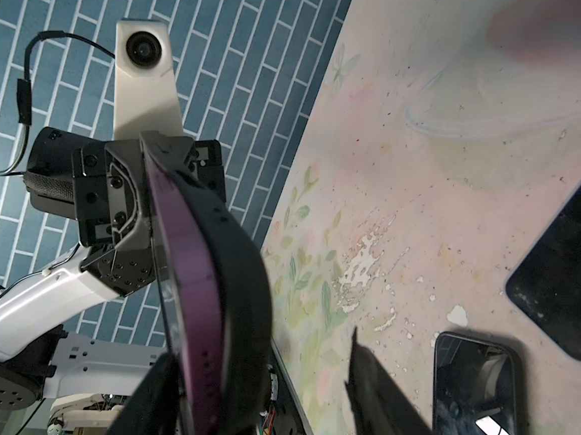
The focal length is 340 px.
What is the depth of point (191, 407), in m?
0.066
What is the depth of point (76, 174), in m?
0.208
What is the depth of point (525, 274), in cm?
27.2
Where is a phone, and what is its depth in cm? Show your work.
Position in the image: (477, 403)
Edges: (433, 395), (519, 395)
Apparent size = 519 − 433 = 86 px
True size ≈ 7.4 cm
Depth = focal length × true size ÷ apparent size = 340 × 7.4 ÷ 86 = 29.3 cm
